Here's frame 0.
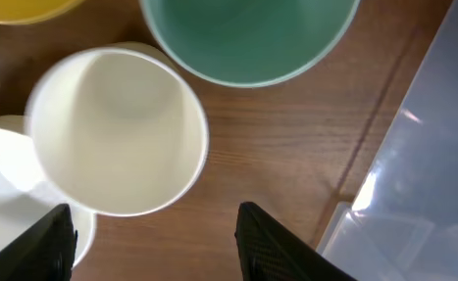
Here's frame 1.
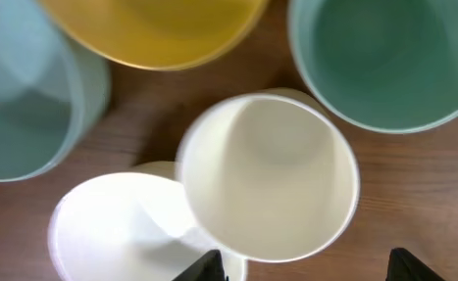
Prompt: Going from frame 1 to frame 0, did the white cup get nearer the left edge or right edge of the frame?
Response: left edge

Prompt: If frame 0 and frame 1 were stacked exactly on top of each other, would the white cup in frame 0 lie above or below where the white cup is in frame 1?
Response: above

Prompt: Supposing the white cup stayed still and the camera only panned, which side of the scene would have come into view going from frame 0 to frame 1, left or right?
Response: left

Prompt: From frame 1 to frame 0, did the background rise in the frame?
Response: yes

